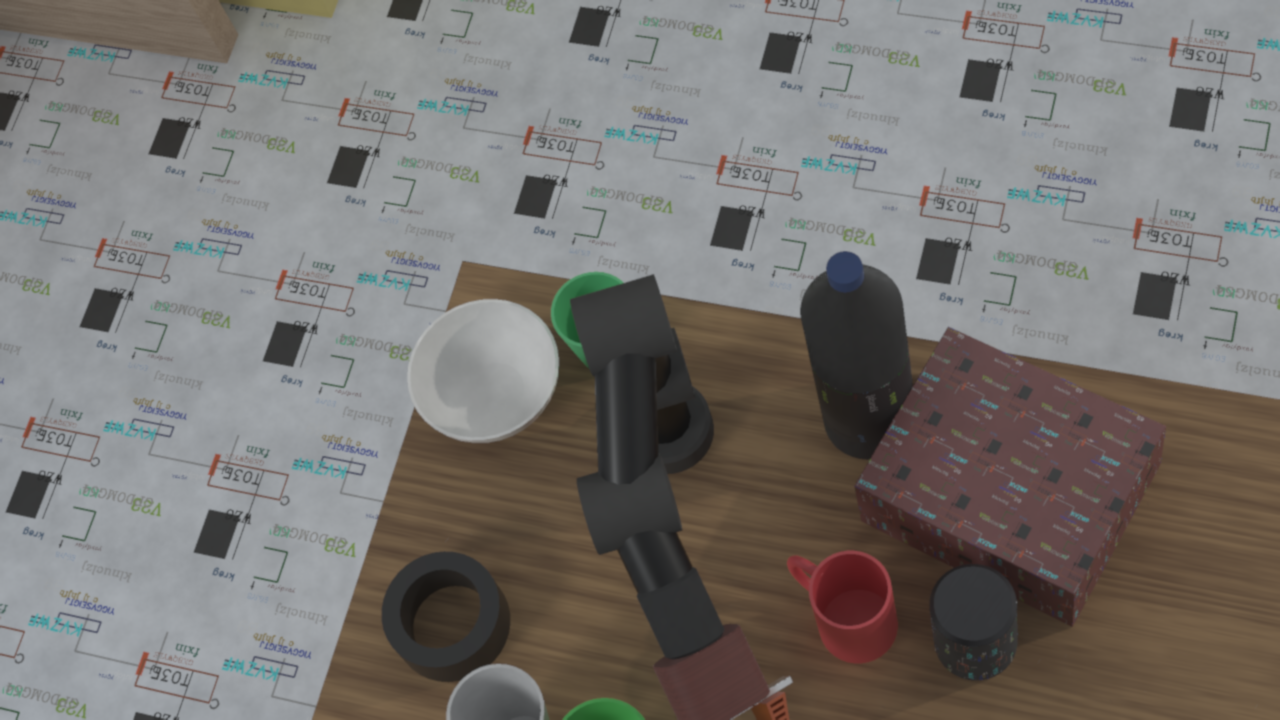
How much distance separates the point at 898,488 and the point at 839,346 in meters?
0.170

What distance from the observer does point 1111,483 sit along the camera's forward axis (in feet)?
6.143

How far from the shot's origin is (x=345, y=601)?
9.105ft

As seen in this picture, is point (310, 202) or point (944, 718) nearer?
point (944, 718)

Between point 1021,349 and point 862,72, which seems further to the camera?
point 862,72

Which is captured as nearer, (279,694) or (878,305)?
(878,305)

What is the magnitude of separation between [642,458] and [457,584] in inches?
13.63

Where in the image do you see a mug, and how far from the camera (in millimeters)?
(850, 602), 1957 millimeters

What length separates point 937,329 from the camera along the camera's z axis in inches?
110.24

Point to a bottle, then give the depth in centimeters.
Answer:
(856, 351), 180.6 centimeters

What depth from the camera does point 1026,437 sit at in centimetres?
190.3

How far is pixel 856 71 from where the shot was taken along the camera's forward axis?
2985mm

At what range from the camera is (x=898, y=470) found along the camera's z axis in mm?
1910

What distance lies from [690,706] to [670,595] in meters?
0.094

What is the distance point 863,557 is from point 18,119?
180.3cm

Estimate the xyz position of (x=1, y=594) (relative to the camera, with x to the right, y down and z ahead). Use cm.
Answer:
(-85.2, 31.3, 286.0)

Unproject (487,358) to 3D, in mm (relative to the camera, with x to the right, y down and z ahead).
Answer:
(-151, -1, 2122)

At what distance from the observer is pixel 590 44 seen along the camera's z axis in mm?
3076

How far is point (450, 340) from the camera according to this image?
2.111 meters
